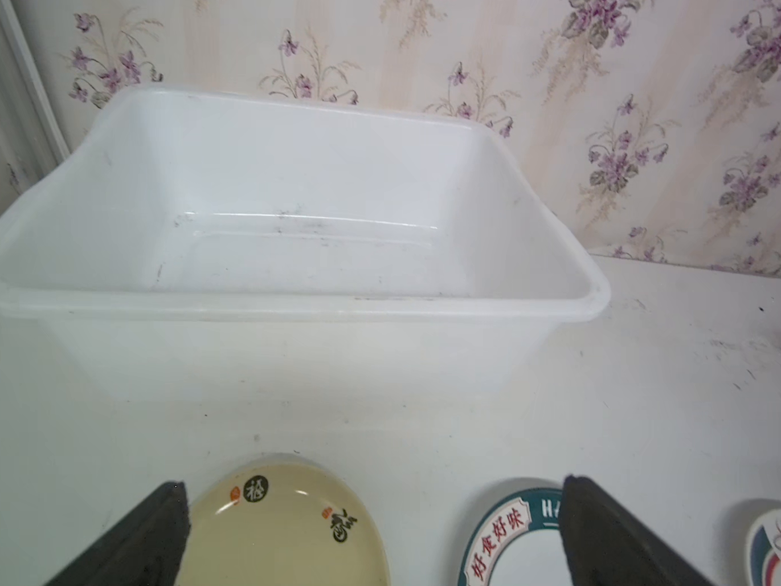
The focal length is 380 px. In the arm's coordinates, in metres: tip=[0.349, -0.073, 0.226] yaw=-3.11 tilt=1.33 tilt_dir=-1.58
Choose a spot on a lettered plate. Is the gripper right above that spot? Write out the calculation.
Lettered plate: at (283, 559)
Where the gripper would land: below the picture
Offset right in the picture ≈ -0.034 m
Offset up in the picture ≈ 0.043 m
Picture right, in the arm's axes = (cos(yaw), sin(yaw)) = (cos(-3.11), sin(-3.11)) = (-1.000, -0.032)
Picture up, in the arm's axes = (-sin(yaw), cos(yaw)) = (0.032, -1.000)
Move = offset right × picture right + offset up × picture up = -0.034 × (-1.000, -0.032) + 0.043 × (0.032, -1.000) = (0.035, -0.042) m
Target = tip + move = (0.349, -0.073) + (0.035, -0.042) = (0.384, -0.115) m
Length of the move = √(0.035² + (-0.042)²) = 0.055 m
Lined up (within 0.02 m)? 0.055 ≥ 0.02, so no
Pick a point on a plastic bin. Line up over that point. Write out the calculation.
Plastic bin: at (378, 257)
Where the gripper would land: below the picture
Offset right in the picture ≈ 0.032 m
Offset up in the picture ≈ 0.358 m
Picture right, in the arm's axes = (cos(yaw), sin(yaw)) = (cos(-3.11), sin(-3.11)) = (-1.000, -0.032)
Picture up, in the arm's axes = (-sin(yaw), cos(yaw)) = (0.032, -1.000)
Move = offset right × picture right + offset up × picture up = 0.032 × (-1.000, -0.032) + 0.358 × (0.032, -1.000) = (-0.021, -0.359) m
Target = tip + move = (0.349, -0.073) + (-0.021, -0.359) = (0.328, -0.432) m
Length of the move = √((-0.021)² + (-0.359)²) = 0.360 m
Lined up to begin with (within 0.02 m)? 0.360 ≥ 0.02, so no
